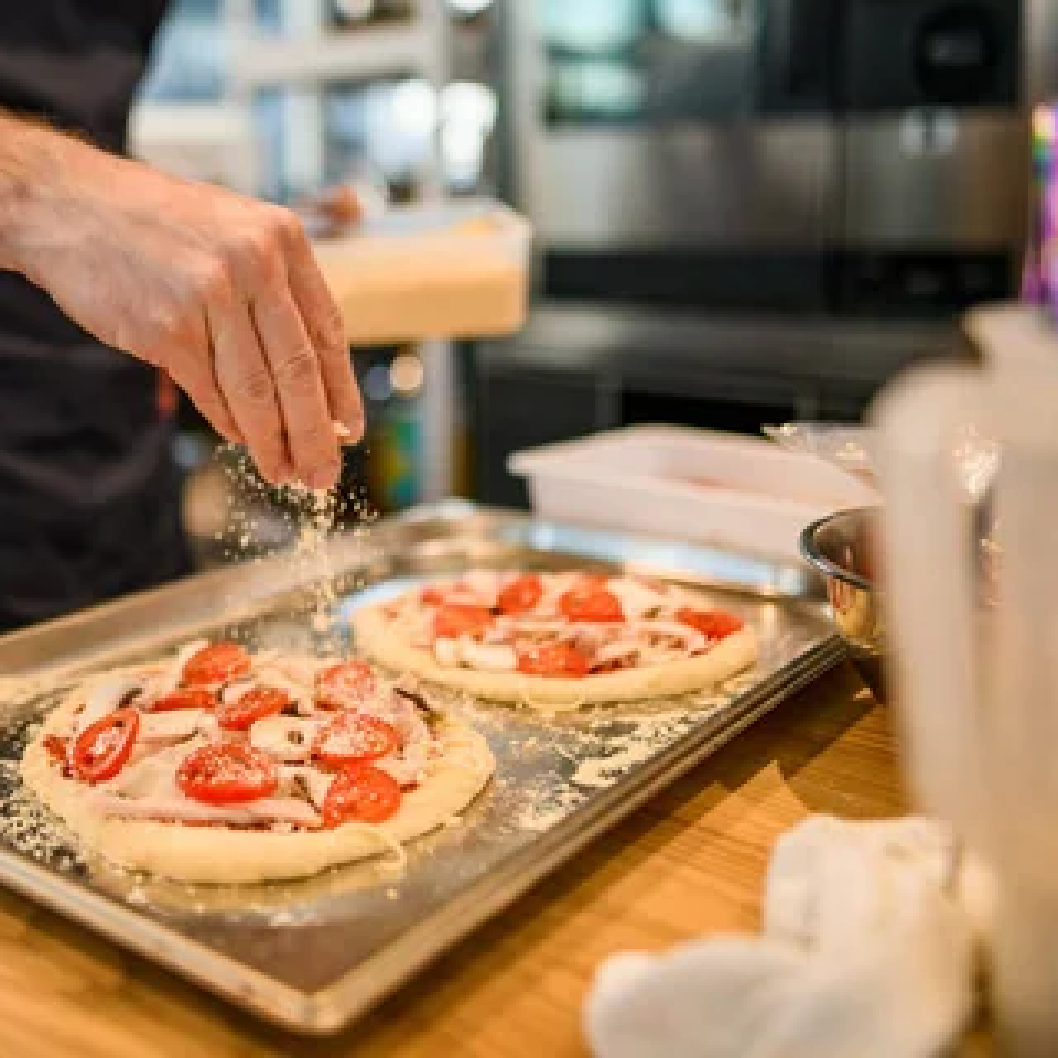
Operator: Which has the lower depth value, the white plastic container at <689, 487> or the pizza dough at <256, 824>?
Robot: The pizza dough
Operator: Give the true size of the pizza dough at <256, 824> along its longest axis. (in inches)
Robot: Approx. 7.8 inches
